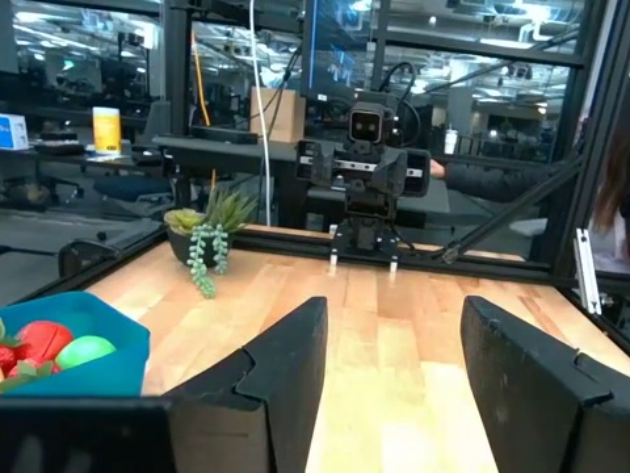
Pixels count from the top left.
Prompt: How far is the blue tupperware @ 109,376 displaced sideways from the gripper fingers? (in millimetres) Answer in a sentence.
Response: The lateral offset of the blue tupperware @ 109,376 from the gripper fingertips is 195mm left.

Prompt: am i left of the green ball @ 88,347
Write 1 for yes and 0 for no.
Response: 0

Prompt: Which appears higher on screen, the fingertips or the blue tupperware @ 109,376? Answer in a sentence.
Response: The fingertips are higher in the photo.

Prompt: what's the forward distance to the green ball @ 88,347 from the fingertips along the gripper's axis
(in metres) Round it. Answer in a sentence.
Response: Only counting the approach direction, the green ball @ 88,347 is forward of the fingertip plane by 0.20m.

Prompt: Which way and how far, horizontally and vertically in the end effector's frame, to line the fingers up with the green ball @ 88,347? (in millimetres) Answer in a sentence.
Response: The in-plane displacement from the gripper axis to the green ball @ 88,347 amounts to 230mm left and 144mm down.

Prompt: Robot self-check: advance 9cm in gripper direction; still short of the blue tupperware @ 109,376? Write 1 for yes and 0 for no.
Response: 1

